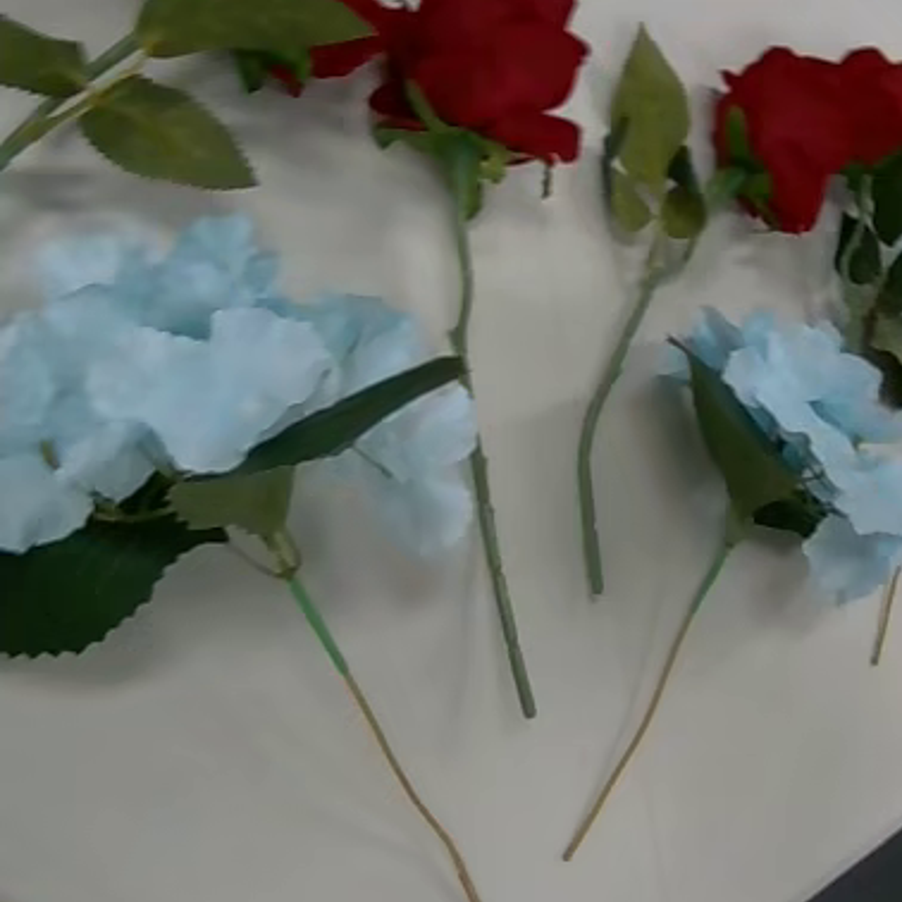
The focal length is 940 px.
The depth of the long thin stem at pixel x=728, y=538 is 0.513 m.
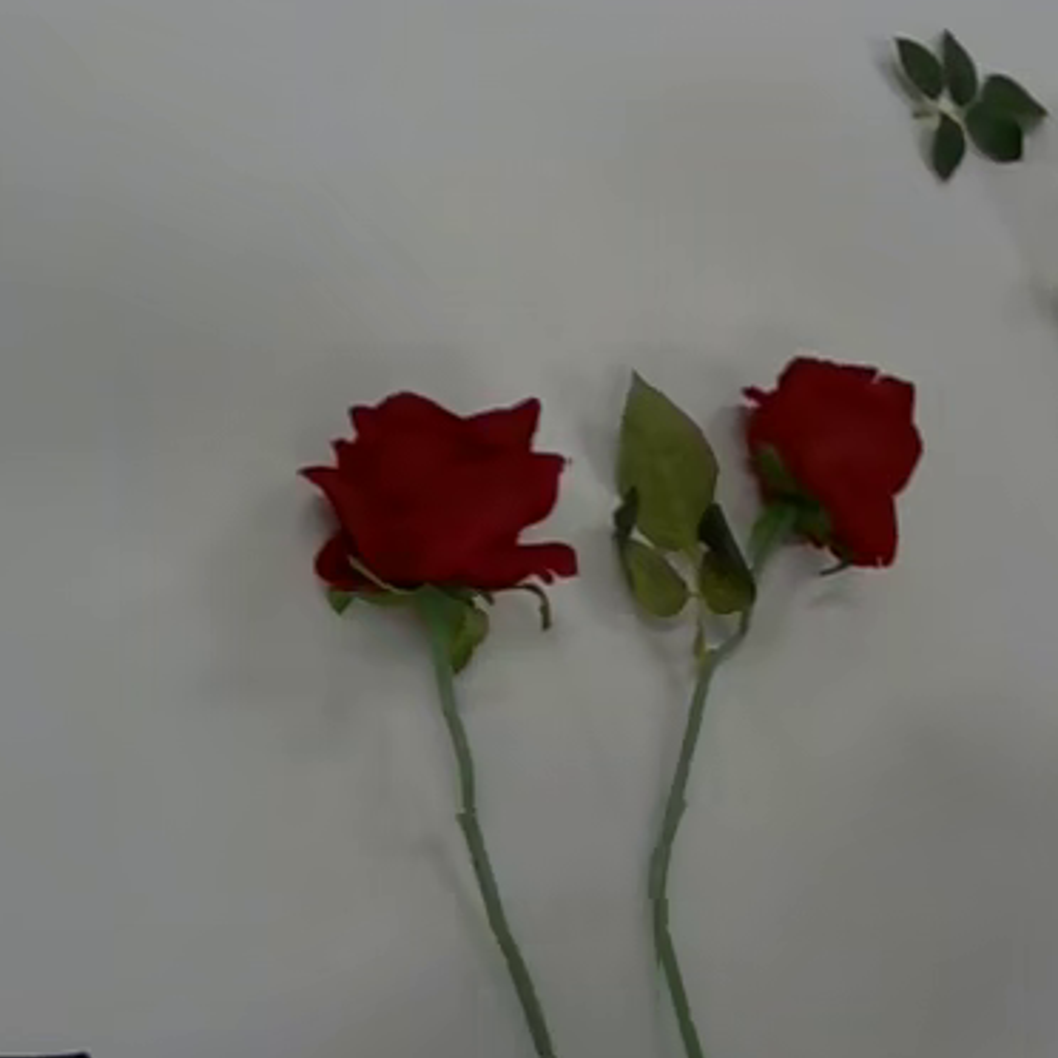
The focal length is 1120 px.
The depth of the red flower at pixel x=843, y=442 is 0.464 m.
